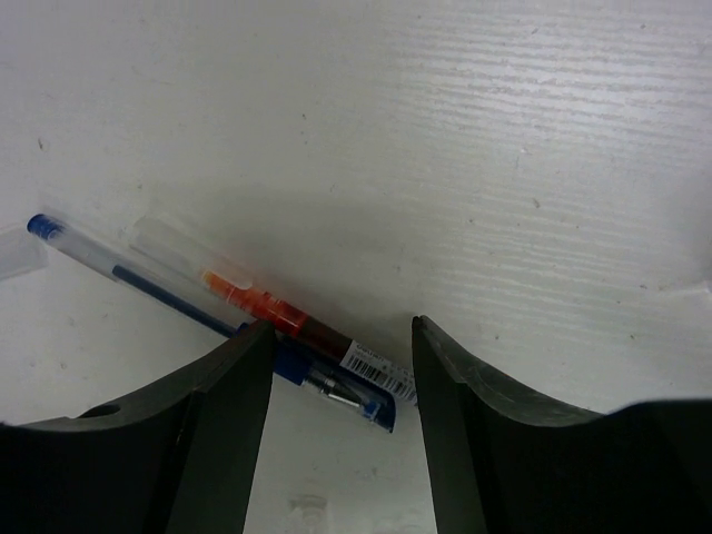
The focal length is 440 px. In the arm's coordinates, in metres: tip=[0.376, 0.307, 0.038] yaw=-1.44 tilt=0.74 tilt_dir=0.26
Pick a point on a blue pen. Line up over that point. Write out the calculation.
Blue pen: pixel (297, 366)
Where the gripper would land: (346, 321)
Error right in the picture ≈ -0.016 m
Error up in the picture ≈ -0.016 m
Picture right, in the arm's axes = (cos(yaw), sin(yaw)) = (cos(-1.44), sin(-1.44)) = (0.130, -0.991)
Picture up, in the arm's axes = (-sin(yaw), cos(yaw)) = (0.991, 0.130)
Move = error right × picture right + error up × picture up = -0.016 × (0.130, -0.991) + (-0.016) × (0.991, 0.130) = (-0.018, 0.014) m
Target = tip + move = (0.376, 0.307) + (-0.018, 0.014) = (0.358, 0.321) m
Distance to move = √((-0.018)² + 0.014²) = 0.023 m
Lined up to begin with (within 0.02 m)? 0.023 ≥ 0.02, so no
